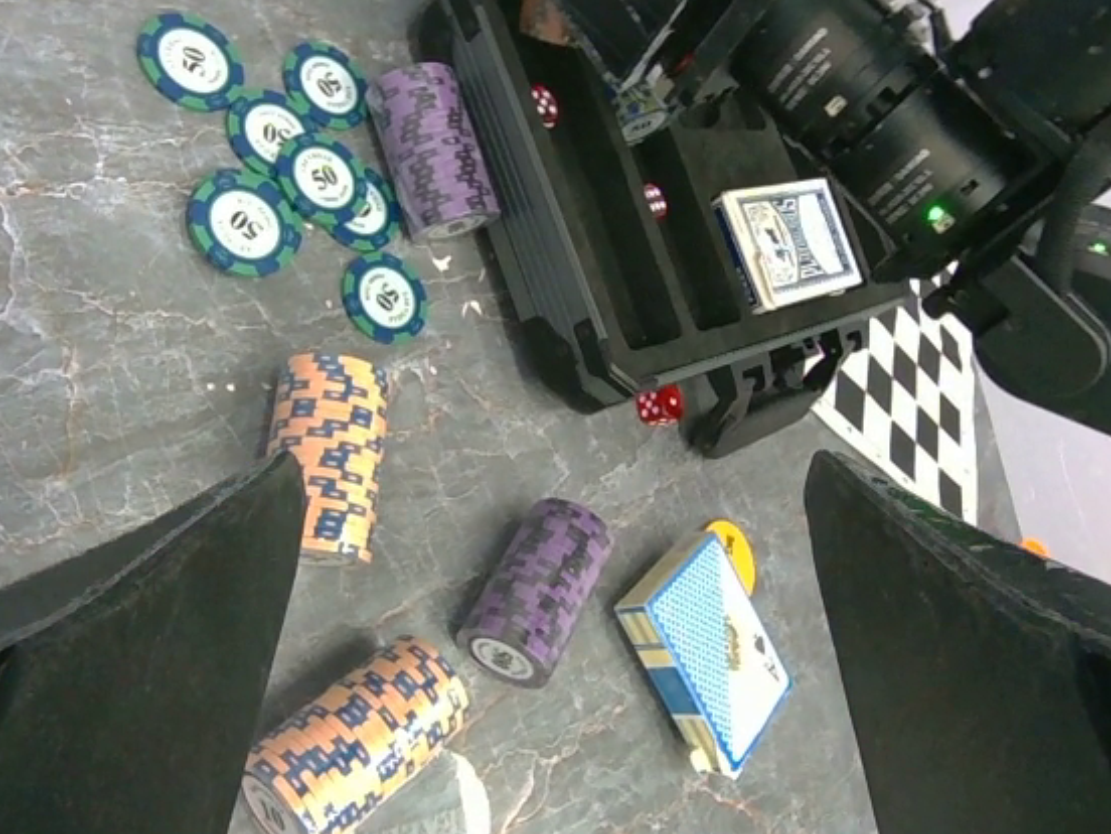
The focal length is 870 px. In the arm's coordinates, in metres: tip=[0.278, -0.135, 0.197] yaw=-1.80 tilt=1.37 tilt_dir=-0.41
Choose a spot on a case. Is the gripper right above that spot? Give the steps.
Case: pixel (673, 323)
Going straight down, the gripper lands at: (170, 604)
Gap right in the image ≈ 0.186 m
Gap up in the image ≈ 0.140 m
Image right, in the arm's axes = (cos(yaw), sin(yaw)) = (cos(-1.80), sin(-1.80)) = (-0.227, -0.974)
Image up, in the arm's axes = (-sin(yaw), cos(yaw)) = (0.974, -0.227)
Move = gap right * image right + gap up * image up = 0.186 * (-0.227, -0.974) + 0.140 * (0.974, -0.227) = (0.094, -0.213) m
Goal = tip + move = (0.278, -0.135) + (0.094, -0.213) = (0.372, -0.348) m
Distance to move = sqrt(0.094^2 + (-0.213)^2) = 0.233 m
Lined up (within 0.02 m)? 0.233 >= 0.02, so no
